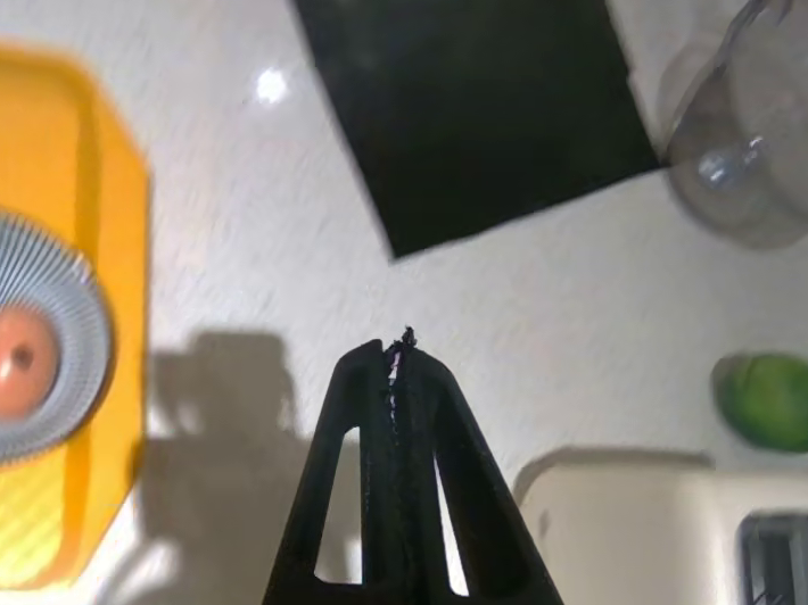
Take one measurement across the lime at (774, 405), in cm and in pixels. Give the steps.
True size ≈ 6.5 cm
Edges: (769, 450), (782, 353)
Apparent size = √((782 − 769)² + (450 − 353)²) = 98 px
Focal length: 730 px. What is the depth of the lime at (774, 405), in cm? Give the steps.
Distance from the camera = focal length × true size ÷ apparent size = 730 × 6.5 ÷ 98 = 48.4 cm
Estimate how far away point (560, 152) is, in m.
0.501
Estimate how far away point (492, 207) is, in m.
0.475
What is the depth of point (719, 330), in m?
0.518
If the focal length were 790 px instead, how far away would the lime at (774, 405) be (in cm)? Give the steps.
Distance from the camera = focal length × true size ÷ apparent size = 790 × 6.5 ÷ 98 = 52.4 cm
